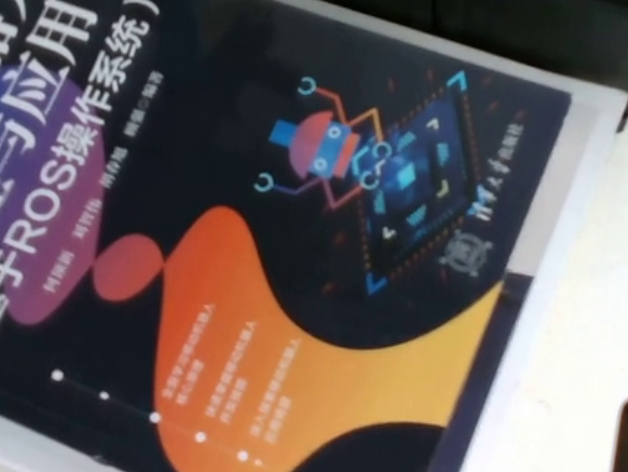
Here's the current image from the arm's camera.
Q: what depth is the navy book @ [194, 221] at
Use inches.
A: Roughly 12.4in from the viewpoint.
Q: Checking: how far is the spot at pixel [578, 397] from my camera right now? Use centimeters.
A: About 36.0cm from the camera.
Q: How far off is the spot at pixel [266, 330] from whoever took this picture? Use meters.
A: Looks like 0.299m.
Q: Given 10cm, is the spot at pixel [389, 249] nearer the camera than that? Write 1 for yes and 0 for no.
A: 0
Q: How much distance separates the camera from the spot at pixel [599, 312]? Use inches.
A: The depth is 14.5in.
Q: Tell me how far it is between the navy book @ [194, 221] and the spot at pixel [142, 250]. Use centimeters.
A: I'd say 2.1cm.
